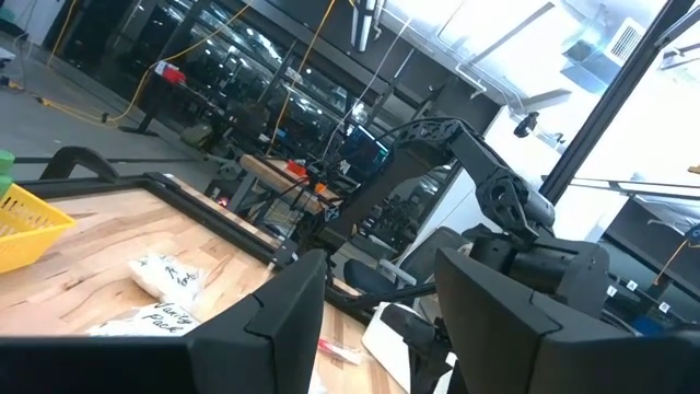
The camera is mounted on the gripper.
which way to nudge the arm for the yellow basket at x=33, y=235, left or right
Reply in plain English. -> In the photo, the yellow basket at x=33, y=235 is found to the left of the gripper.
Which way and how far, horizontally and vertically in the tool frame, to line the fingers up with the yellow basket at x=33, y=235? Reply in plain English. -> The alignment correction needed for the yellow basket at x=33, y=235 in the tool frame is 0.31 m left and 0.09 m down.
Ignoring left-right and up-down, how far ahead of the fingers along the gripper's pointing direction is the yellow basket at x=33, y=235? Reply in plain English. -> In the gripper's forward direction, the gap from the tips to the yellow basket at x=33, y=235 measures 0.20 m.
